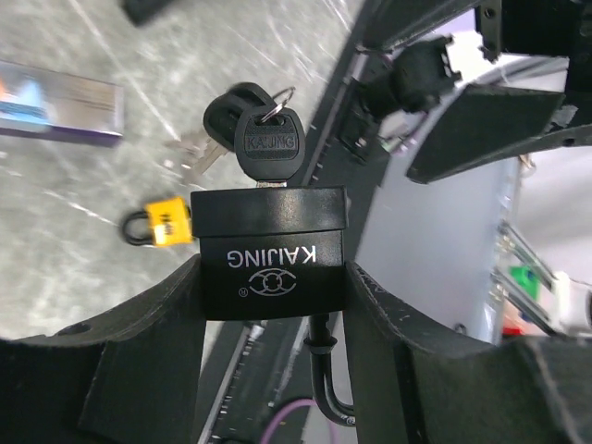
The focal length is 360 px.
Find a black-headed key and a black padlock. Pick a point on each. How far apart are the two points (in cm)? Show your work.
Black-headed key: at (270, 143), depth: about 13.6 cm
Black padlock: at (270, 240), depth: about 12.6 cm
Gap across the image: about 3.6 cm
Depth gap = 13.6 - 12.6 = 1.0 cm
Straight-line distance = sqrt(gap across the image^2 + depth gap^2) = sqrt(3.6^2 + 1.0^2) = 3.7 cm
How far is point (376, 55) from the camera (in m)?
0.606
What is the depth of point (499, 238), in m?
0.813
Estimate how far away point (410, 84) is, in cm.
47.7
